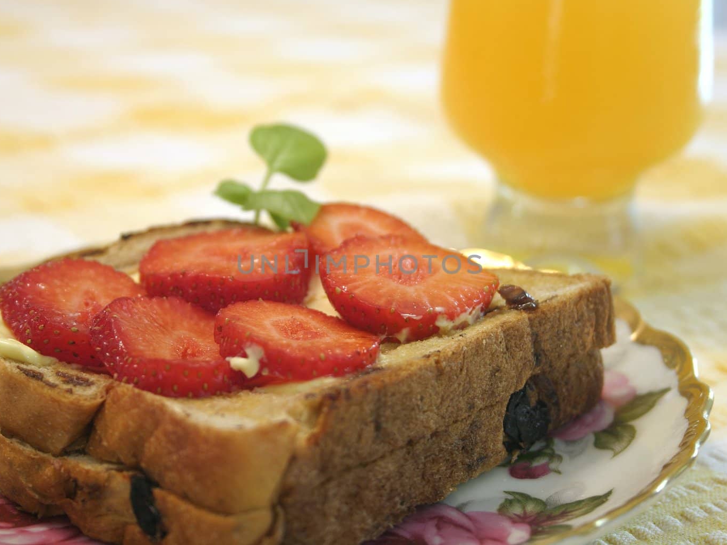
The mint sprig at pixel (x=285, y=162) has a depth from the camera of 35.2cm.
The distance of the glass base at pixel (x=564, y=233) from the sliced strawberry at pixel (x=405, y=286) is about 15.0cm.
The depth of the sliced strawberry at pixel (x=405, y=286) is 28.9cm.
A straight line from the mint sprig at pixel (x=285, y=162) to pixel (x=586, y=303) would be 8.8cm long.
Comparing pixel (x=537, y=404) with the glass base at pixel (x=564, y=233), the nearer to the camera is pixel (x=537, y=404).
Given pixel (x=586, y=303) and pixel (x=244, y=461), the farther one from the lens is pixel (x=586, y=303).
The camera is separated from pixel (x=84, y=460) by 26.9cm.
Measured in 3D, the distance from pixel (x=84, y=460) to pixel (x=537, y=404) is 9.3cm.
